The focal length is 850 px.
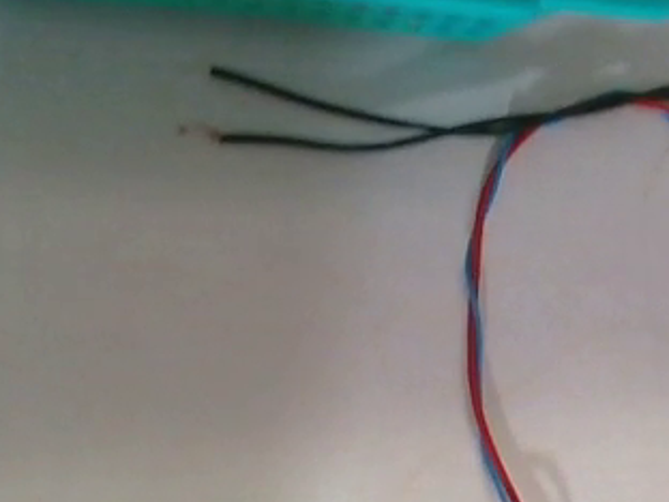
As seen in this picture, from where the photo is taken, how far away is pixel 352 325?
0.290 metres

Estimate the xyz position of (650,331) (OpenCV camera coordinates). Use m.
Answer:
(0.119, 0.030, 0.304)

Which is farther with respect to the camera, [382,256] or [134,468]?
[382,256]

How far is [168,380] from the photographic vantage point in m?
0.278

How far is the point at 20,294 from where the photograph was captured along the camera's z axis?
278 millimetres

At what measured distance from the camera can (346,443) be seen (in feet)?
0.924

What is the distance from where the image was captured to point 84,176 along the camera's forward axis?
288 millimetres

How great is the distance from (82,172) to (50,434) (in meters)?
0.084

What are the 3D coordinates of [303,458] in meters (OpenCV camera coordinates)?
(-0.010, 0.069, 0.279)

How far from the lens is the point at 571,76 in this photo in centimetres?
31.9

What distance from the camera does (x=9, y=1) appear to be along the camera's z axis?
29.6 cm

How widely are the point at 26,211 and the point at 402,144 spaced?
124 mm

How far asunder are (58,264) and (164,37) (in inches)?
3.29

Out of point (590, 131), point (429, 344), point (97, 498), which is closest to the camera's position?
point (97, 498)

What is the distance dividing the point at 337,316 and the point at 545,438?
86mm

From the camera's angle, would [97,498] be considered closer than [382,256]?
Yes

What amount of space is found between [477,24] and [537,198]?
66 mm

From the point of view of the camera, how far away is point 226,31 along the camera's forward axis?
30.3 centimetres

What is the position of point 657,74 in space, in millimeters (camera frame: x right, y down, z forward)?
(127, -70, 325)

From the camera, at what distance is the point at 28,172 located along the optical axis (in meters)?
0.286

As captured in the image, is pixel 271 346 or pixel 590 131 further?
pixel 590 131

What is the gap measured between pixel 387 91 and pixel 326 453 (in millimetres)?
129

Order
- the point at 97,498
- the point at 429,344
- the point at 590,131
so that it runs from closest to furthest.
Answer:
the point at 97,498 < the point at 429,344 < the point at 590,131
